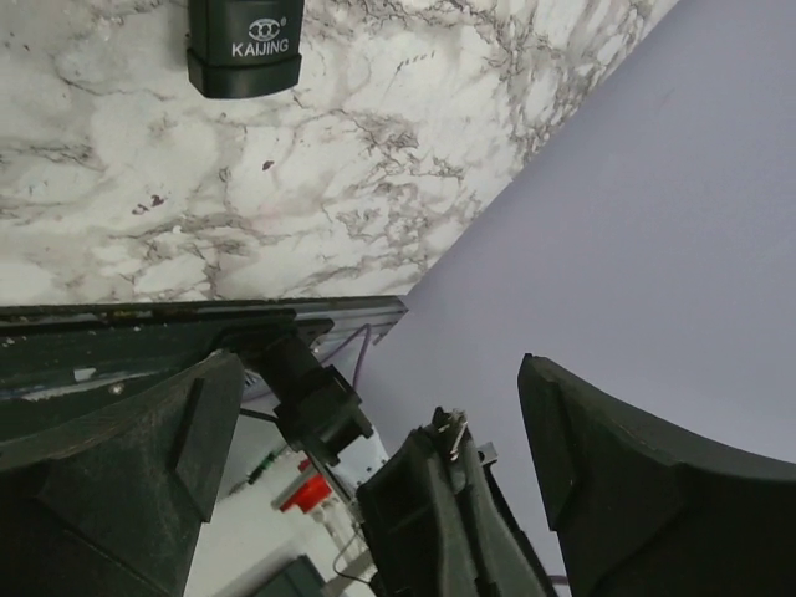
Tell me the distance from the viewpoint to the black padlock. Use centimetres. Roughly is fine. Roughly 23 cm.
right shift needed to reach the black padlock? nope
